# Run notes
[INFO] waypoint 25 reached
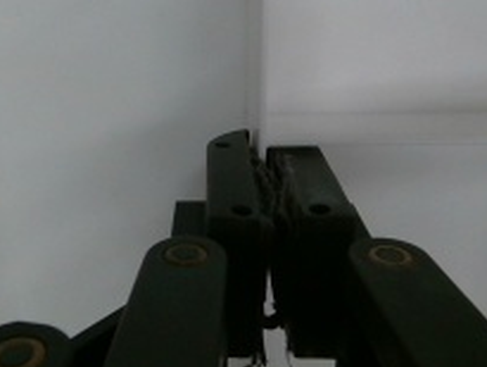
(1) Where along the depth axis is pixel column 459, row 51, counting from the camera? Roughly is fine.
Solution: around 11 cm
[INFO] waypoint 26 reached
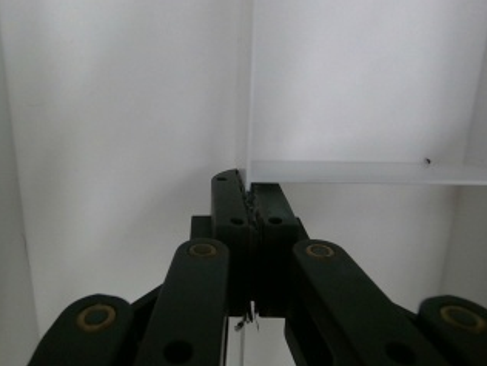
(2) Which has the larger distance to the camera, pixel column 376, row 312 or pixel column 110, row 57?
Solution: pixel column 110, row 57
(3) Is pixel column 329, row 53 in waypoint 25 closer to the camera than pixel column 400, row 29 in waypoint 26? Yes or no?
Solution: yes
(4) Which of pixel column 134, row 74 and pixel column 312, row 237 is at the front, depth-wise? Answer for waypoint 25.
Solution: pixel column 312, row 237
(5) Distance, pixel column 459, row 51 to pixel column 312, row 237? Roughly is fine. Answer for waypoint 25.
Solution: around 6 cm
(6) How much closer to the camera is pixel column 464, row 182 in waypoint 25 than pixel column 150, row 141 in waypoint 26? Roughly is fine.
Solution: 4 cm
